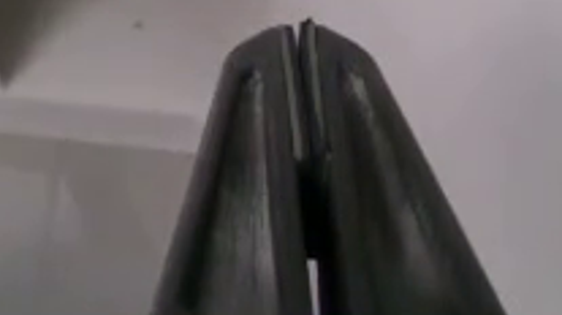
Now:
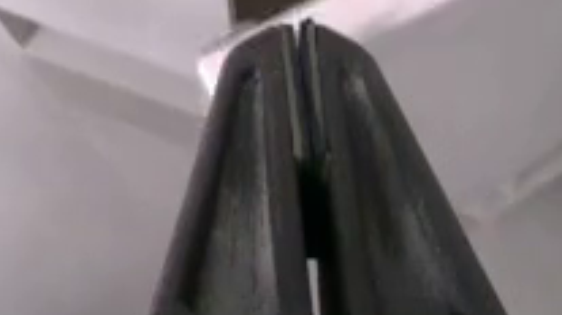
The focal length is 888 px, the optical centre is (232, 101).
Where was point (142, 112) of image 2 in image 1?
out of view
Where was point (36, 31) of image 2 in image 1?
out of view
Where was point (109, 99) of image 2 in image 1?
out of view
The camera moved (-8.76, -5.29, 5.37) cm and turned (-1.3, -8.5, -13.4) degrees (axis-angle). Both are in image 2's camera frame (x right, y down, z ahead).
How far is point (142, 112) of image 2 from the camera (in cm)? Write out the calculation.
In image 1: out of view, so can't triangulate
Estimated depth ≈ 96.5 cm
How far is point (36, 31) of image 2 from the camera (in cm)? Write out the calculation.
In image 1: out of view, so can't triangulate
Estimated depth ≈ 100.9 cm
